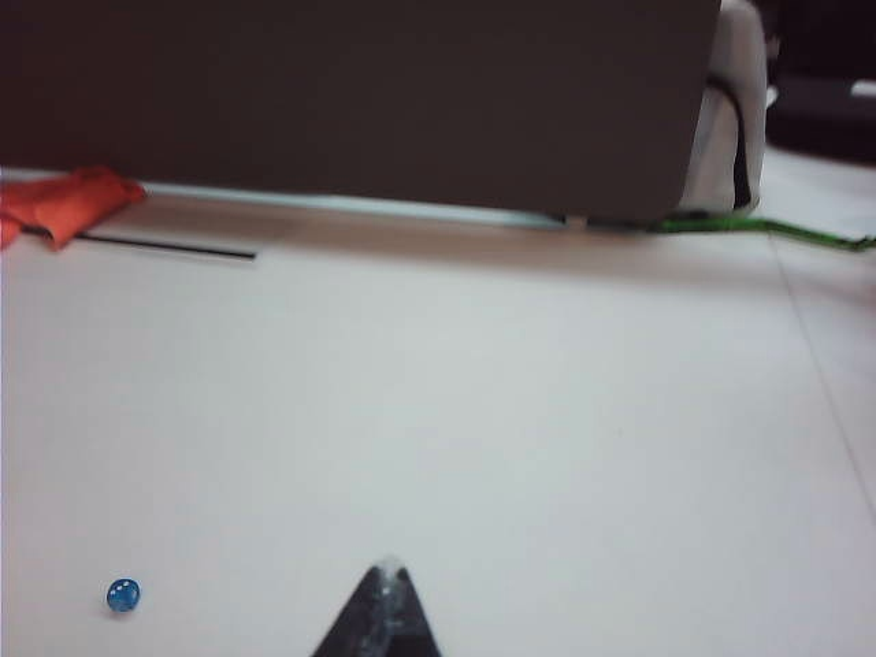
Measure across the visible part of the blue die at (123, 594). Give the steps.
Actual size ~ 1.7 cm
Edge pixels: (123, 578), (123, 612)
Size in pixels = 612 - 578 = 34 px
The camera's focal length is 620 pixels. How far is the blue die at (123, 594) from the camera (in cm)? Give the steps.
Distance from the camera = focal length * actual size / size in pixels = 620 * 1.7 / 34 = 31.0 cm
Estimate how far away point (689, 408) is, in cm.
44.5
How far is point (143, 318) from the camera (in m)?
0.557
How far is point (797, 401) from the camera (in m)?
0.448
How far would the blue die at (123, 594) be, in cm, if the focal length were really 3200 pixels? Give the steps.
Distance from the camera = focal length * actual size / size in pixels = 3200 * 1.7 / 34 = 160.0 cm
